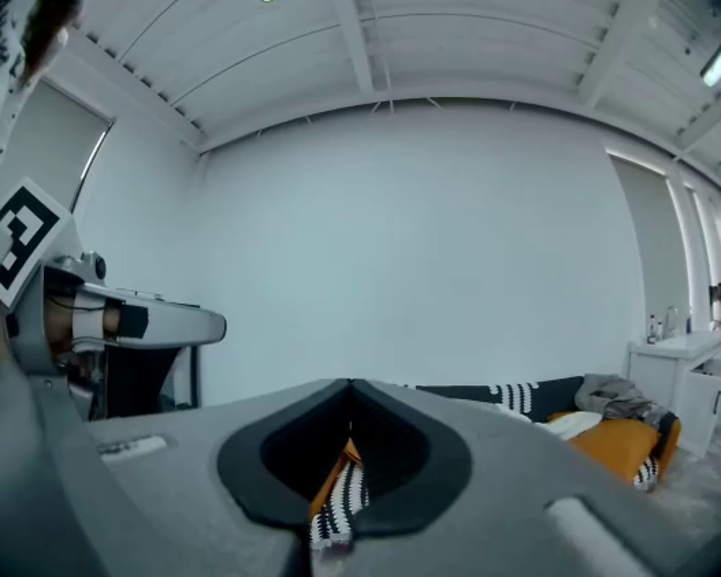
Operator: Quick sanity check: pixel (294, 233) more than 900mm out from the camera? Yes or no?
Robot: Yes.
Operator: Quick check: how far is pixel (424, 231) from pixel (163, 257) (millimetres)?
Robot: Approximately 2236mm.
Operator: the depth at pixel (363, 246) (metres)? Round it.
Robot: Approximately 1.26m.
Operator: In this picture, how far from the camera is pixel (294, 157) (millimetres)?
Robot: Approximately 1467mm.
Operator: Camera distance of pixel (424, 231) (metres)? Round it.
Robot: Approximately 1.20m.
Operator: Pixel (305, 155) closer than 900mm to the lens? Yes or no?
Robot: No.
